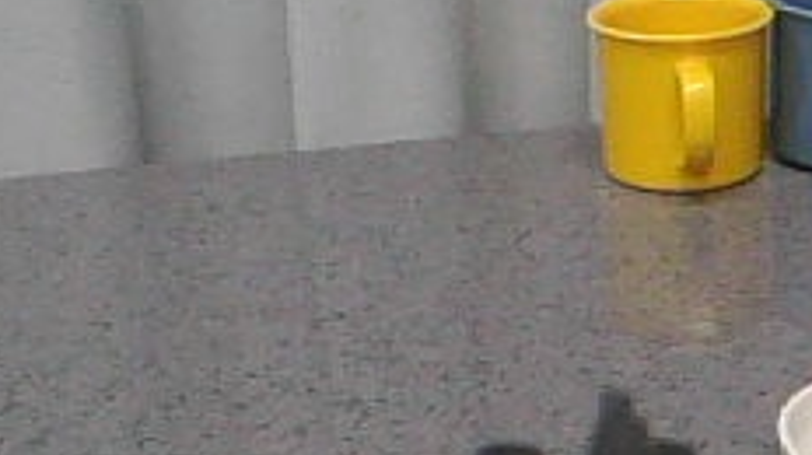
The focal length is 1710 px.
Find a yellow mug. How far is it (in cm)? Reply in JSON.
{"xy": [680, 50], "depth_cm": 66.5}
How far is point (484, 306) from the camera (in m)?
0.597
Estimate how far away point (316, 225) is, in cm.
67.6
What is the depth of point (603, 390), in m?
0.532
